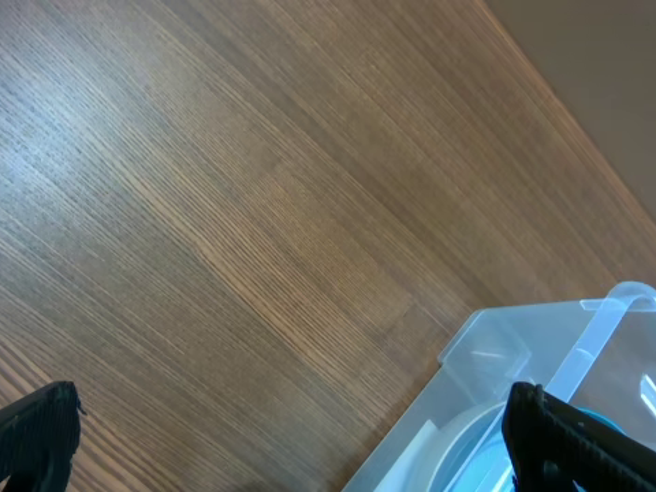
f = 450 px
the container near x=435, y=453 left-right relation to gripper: Right.
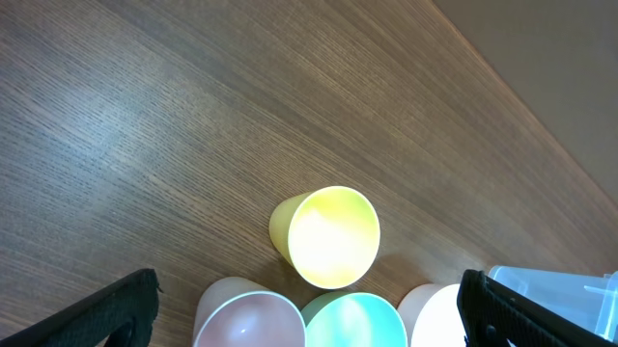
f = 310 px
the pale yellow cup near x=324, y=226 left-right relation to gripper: Right.
